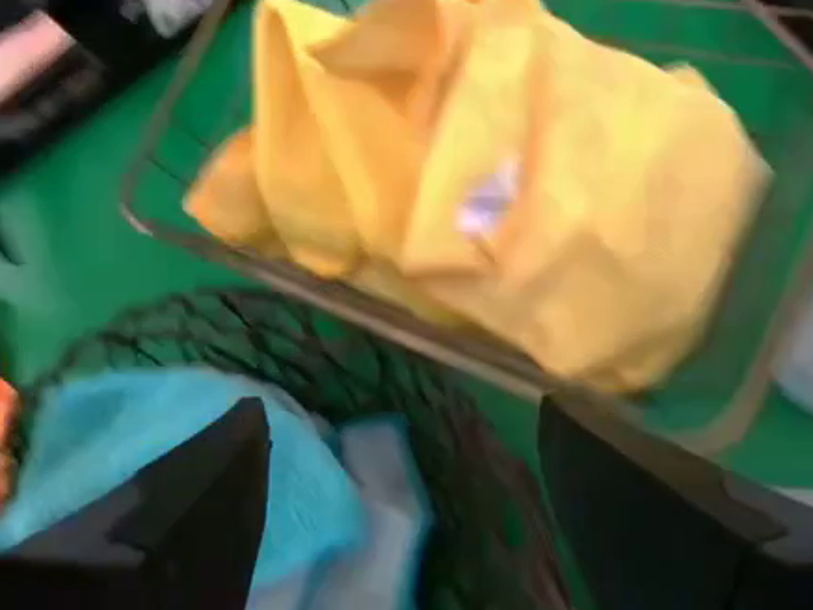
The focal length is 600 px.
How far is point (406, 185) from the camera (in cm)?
27.4
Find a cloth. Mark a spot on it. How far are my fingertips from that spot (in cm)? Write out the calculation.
Where the fingertips would meet: pixel (403, 432), depth: about 10.9 cm
Cloth: pixel (521, 177), depth: about 24.3 cm
Forward = object depth - fingertip depth = 24.3 - 10.9 = 13.4 cm
Right of the fingertips: about 6.1 cm
Down from the fingertips: about -8.0 cm
Straight-line distance = sqrt(forward^2 + right^2 + down^2) = sqrt(13.4^2 + 6.1^2 + (-8.0)^2) = 16.8 cm
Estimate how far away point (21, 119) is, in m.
0.512
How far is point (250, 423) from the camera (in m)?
0.091
